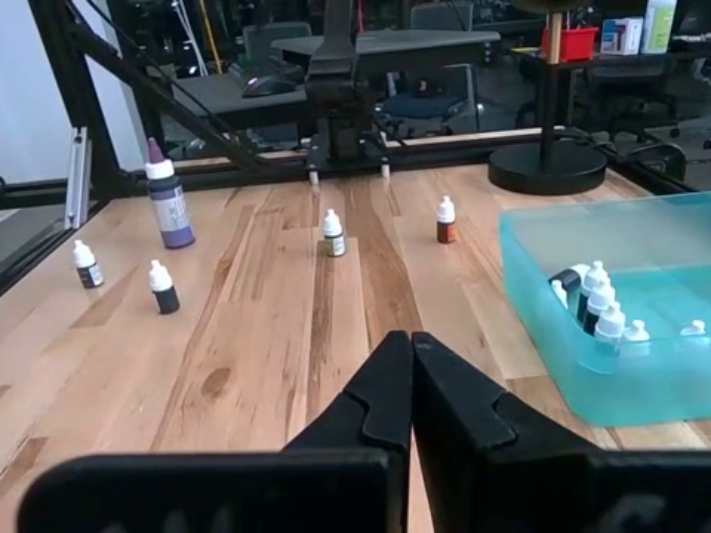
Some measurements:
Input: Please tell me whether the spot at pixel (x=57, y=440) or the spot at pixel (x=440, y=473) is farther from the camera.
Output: The spot at pixel (x=57, y=440)
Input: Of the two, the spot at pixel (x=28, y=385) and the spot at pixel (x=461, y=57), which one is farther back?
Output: The spot at pixel (x=461, y=57)
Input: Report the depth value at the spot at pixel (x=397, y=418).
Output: Approx. 6.6 centimetres
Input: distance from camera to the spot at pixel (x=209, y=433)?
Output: Approx. 30.0 centimetres
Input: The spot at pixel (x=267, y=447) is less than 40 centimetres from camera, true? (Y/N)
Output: Y
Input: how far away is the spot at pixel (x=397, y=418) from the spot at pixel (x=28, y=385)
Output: Approx. 38.9 centimetres
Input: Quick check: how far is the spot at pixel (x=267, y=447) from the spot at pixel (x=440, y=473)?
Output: Approx. 23.1 centimetres
